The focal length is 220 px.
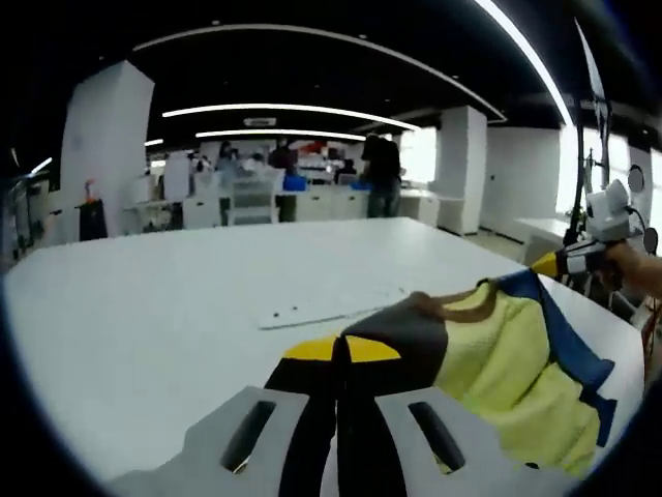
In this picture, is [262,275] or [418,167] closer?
[262,275]

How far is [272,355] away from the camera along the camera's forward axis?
231 millimetres

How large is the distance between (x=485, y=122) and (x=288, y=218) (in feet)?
14.856

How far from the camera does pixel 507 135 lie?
3.359 meters

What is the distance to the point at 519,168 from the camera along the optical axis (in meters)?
3.245

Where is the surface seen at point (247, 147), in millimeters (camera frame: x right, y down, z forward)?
(-2490, -2582, 5132)

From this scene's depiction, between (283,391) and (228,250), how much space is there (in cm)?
55.7

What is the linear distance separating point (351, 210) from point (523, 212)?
374.5 centimetres

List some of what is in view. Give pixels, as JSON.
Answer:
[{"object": "garment", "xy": [507, 361]}, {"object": "table", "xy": [145, 311]}]

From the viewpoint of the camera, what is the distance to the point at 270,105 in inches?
152.72

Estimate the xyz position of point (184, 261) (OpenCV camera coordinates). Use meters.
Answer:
(-0.387, 0.044, 0.445)

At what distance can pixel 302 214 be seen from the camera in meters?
2.175

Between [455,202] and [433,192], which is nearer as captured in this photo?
[455,202]

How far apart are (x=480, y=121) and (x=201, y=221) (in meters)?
5.110

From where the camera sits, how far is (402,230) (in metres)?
0.817

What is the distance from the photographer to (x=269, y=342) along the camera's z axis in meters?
0.253

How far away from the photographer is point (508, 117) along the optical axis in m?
3.168

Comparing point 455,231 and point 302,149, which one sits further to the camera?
point 302,149
